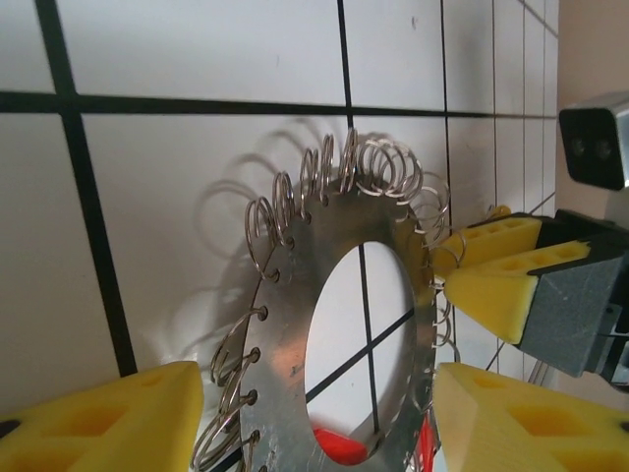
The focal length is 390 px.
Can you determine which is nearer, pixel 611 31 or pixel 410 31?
pixel 410 31

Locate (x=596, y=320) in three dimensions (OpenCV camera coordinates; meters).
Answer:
(0.122, 0.035, 0.166)

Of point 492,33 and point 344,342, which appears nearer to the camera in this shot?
point 344,342

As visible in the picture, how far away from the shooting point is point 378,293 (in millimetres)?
175

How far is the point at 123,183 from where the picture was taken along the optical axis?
8.6 centimetres

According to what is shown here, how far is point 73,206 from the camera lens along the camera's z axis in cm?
7.8

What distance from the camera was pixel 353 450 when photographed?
0.16 m

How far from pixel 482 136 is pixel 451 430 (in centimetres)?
24.2

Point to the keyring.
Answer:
(280, 324)

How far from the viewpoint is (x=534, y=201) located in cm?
42.6

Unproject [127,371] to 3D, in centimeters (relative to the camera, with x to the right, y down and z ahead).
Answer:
(-4.3, 3.1, 8.9)

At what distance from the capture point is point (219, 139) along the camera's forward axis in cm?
10.5

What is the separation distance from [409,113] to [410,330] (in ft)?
0.36

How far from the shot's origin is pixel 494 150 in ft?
0.99

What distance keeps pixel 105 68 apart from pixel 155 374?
0.07m

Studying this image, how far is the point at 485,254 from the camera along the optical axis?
0.693ft

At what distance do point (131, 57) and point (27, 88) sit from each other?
2.3 centimetres

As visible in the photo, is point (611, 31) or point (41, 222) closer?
point (41, 222)
